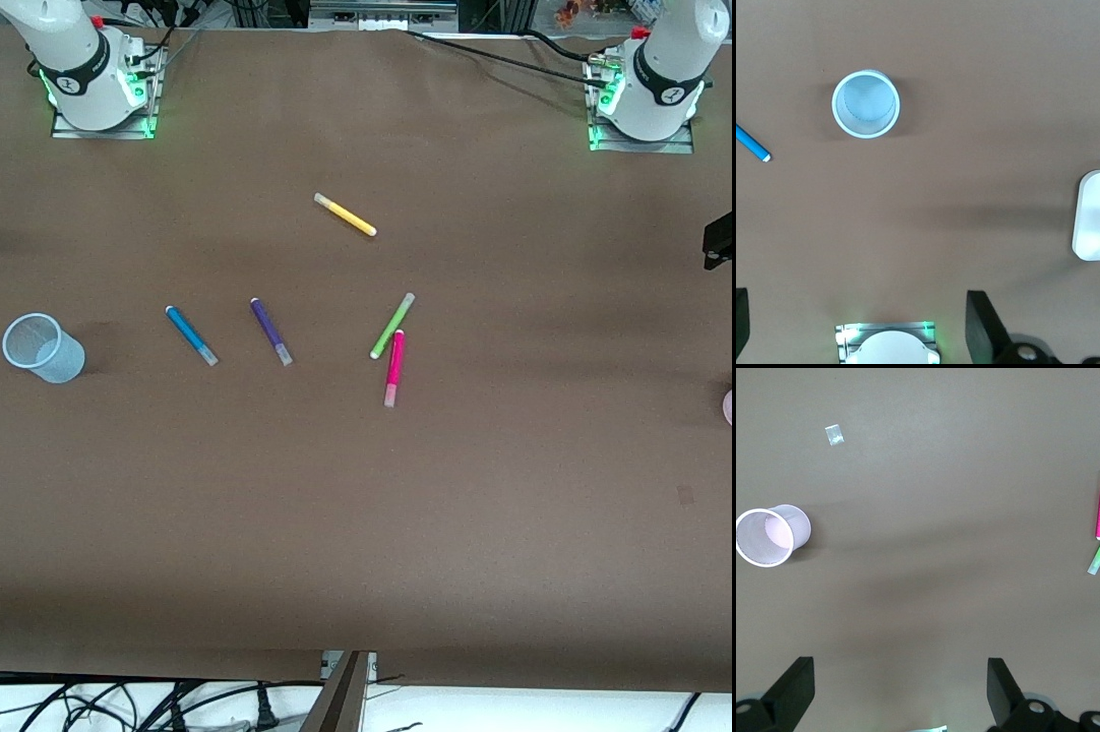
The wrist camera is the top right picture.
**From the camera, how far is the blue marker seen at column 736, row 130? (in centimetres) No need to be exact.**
Maybe 57 cm.

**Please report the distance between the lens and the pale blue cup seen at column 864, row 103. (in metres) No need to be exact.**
Looks like 0.57 m.

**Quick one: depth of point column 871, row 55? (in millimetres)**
Around 553 mm.

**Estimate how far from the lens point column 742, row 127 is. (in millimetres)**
Maybe 578 mm.

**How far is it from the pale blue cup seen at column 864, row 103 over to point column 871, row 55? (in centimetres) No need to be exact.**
My estimate is 7 cm.

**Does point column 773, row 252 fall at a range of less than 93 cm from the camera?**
yes

